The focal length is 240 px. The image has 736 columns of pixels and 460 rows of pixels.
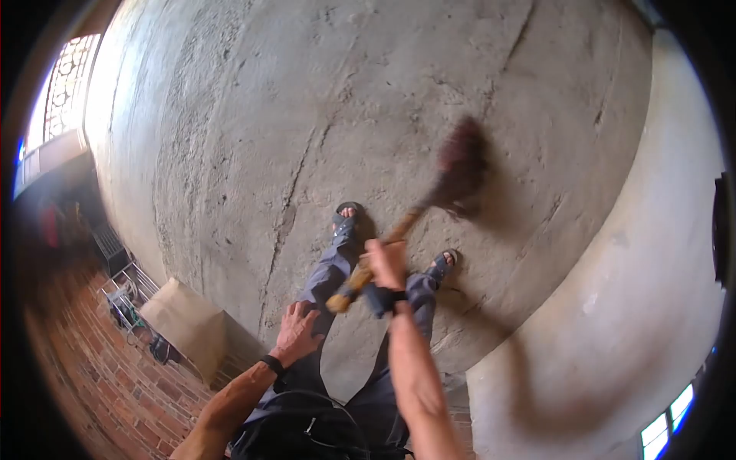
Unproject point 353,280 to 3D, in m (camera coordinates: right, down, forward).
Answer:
(-0.038, 0.100, 0.475)

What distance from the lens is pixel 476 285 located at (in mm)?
1016

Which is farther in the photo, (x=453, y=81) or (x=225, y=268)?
(x=225, y=268)

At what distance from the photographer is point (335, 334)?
51.81 inches

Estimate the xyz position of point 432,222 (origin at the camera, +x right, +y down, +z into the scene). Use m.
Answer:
(0.243, -0.038, 0.920)

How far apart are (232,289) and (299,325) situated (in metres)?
1.040

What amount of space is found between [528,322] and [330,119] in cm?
140.2

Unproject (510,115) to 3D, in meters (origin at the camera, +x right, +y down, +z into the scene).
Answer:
(0.514, -0.431, 0.682)

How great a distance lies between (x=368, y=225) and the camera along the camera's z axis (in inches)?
36.89

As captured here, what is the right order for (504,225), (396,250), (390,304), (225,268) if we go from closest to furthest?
1. (390,304)
2. (396,250)
3. (504,225)
4. (225,268)

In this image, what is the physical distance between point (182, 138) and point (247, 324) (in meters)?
1.243

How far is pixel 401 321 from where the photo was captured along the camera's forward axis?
1.297ft

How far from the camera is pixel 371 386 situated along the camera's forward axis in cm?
49.8

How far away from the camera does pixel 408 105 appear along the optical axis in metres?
0.734

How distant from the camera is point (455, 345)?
1180 mm

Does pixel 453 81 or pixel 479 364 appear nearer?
pixel 453 81

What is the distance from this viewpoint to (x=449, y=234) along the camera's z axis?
0.928 m

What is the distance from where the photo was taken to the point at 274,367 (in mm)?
404

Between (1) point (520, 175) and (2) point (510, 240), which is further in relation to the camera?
(2) point (510, 240)

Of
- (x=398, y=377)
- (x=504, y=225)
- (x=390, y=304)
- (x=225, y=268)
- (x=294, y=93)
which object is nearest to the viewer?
(x=398, y=377)

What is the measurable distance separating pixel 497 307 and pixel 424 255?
0.518 meters

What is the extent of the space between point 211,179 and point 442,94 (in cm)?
108.3

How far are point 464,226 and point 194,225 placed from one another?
1406 millimetres
